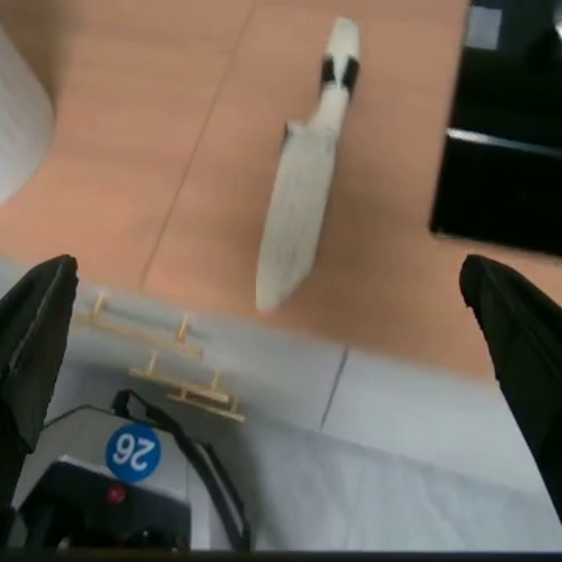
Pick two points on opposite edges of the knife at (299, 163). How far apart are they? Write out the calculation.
Real span ~ 4.1 cm
Edge pixels: (280, 159), (333, 172)
Span in the image = sqrt((333 - 280)**2 + (172 - 159)**2) = 55 px
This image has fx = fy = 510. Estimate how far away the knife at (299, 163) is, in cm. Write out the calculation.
Distance = focal length * real span / span in the image = 510 * 4.1 / 55 = 38.0 cm
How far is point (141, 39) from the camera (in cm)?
45.7
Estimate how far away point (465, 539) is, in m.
0.963
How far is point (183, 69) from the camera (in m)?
0.439
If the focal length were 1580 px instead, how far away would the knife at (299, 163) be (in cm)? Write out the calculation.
Distance = focal length * real span / span in the image = 1580 * 4.1 / 55 = 117.8 cm
